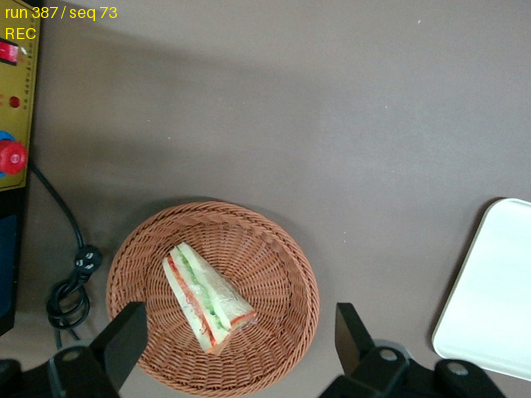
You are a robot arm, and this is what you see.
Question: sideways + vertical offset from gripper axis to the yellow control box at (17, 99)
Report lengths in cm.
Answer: Move the gripper 29.8 centimeters to the left and 14.0 centimeters up.

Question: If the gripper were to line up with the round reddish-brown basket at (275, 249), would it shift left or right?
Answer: Right, judging by the image.

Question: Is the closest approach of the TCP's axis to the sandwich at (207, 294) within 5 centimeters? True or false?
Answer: False.

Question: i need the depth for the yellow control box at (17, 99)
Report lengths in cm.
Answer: That's 39.9 centimeters.

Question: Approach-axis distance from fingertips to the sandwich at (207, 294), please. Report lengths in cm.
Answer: About 22.0 centimeters along the axis.

